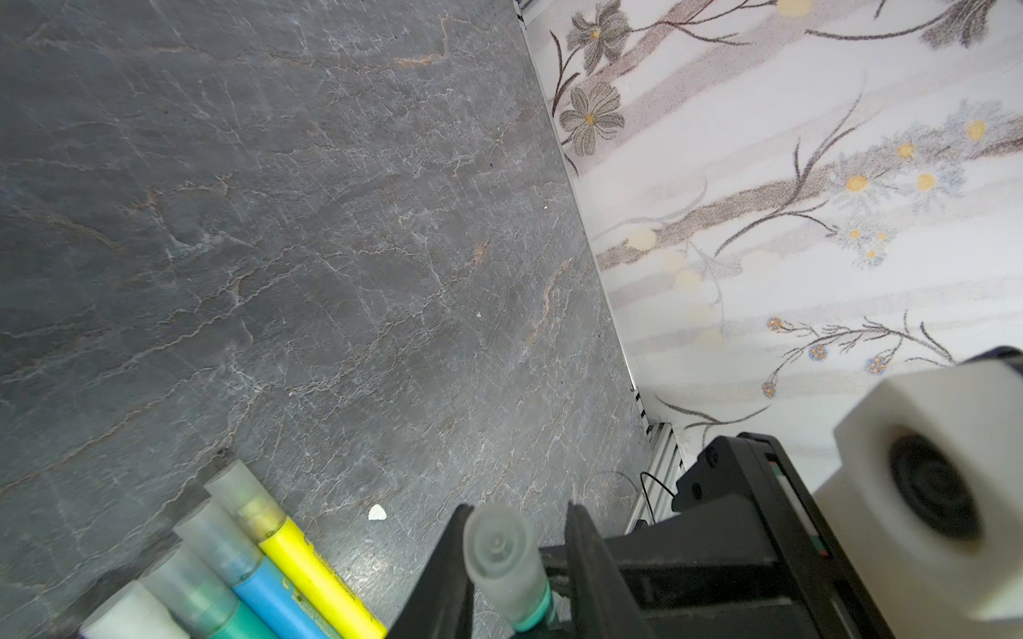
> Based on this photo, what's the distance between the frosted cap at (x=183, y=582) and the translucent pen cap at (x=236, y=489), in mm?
34 mm
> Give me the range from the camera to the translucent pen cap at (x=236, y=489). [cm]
16.4 cm
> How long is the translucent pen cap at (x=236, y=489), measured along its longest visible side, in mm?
37 mm
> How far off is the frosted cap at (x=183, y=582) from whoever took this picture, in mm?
147 mm
